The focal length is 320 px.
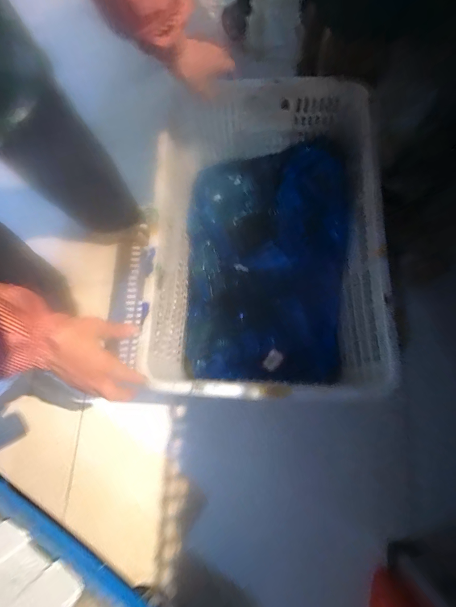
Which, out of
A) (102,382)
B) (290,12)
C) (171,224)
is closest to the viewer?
(102,382)

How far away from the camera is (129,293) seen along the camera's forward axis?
916 millimetres

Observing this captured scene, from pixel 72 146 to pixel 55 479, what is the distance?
82.3 centimetres

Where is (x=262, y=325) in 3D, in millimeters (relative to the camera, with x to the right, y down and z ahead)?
(80, 51, 750)

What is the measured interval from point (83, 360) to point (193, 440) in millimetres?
517

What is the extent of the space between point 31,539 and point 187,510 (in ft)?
1.028

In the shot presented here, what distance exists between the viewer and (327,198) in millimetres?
661

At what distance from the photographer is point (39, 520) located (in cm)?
66.4

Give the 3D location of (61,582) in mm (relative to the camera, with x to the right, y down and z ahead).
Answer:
(-286, 479, 554)

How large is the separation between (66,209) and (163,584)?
922 mm

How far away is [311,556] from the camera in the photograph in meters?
0.718

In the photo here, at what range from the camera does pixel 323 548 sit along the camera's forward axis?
71.8cm

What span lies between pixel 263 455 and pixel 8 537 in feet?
1.754

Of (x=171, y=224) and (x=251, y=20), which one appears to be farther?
(x=251, y=20)

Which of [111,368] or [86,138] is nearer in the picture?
[111,368]

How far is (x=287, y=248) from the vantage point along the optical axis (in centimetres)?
66.8

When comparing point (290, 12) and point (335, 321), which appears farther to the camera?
point (290, 12)

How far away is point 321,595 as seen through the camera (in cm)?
68.9

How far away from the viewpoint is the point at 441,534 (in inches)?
25.27

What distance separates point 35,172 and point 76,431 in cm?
65.3

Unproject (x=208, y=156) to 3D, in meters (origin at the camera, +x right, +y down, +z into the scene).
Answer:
(-0.050, -0.381, 0.836)

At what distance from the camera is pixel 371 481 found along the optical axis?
750mm

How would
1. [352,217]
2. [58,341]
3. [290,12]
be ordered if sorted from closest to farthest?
1. [58,341]
2. [352,217]
3. [290,12]
